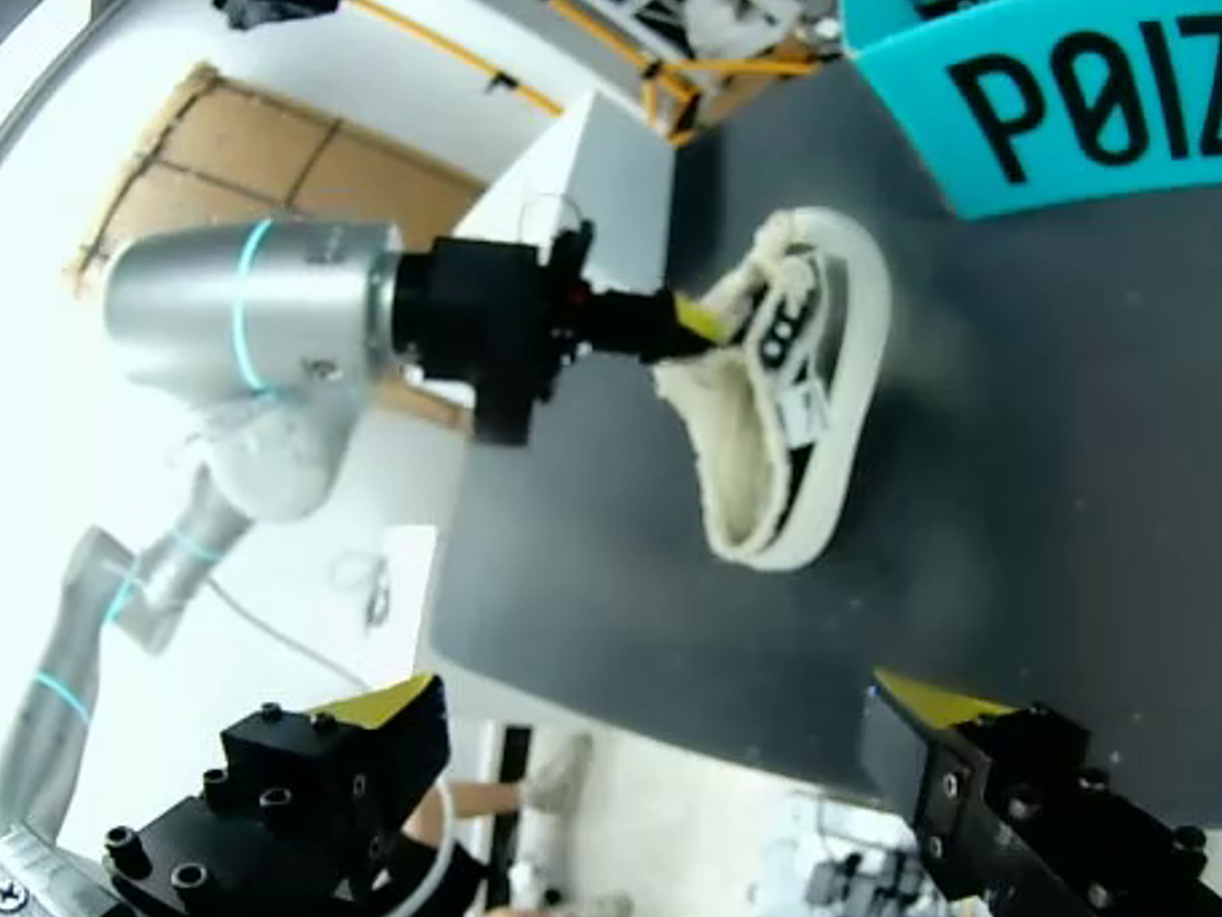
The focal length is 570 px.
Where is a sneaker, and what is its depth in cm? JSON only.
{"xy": [773, 406], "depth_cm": 31.2}
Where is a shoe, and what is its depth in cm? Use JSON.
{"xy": [553, 786], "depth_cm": 147.6}
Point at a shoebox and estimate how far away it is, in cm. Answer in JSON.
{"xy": [1046, 79], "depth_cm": 18.6}
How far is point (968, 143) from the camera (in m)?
0.256
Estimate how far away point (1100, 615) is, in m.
0.209
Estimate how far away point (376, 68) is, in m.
1.493
